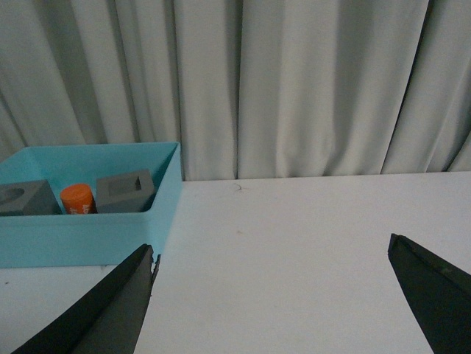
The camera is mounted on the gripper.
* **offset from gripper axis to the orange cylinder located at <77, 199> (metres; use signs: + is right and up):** -0.25, -0.18
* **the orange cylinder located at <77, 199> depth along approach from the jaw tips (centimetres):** 30
